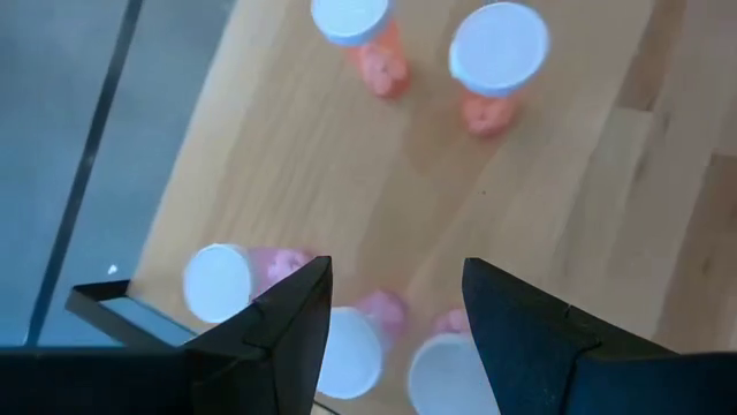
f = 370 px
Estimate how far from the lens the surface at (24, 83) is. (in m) 1.626 metres.
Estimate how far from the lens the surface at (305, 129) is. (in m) 0.186 metres.
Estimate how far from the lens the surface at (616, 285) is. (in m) 0.282 metres.
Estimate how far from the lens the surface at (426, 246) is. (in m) 0.168 metres.
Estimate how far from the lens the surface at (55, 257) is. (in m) 1.514 metres.
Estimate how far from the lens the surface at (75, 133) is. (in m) 1.536 metres.
